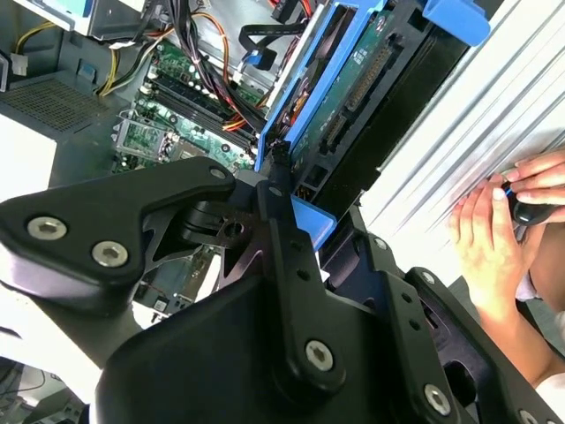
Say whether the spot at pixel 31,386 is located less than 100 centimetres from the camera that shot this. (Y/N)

N

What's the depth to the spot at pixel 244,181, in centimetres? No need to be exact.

12 centimetres

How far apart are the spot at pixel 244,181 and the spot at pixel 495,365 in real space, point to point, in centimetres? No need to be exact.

9 centimetres

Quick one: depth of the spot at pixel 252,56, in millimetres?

229 millimetres

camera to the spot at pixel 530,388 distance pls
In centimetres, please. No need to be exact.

9 centimetres

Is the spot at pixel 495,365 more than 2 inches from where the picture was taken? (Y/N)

Y

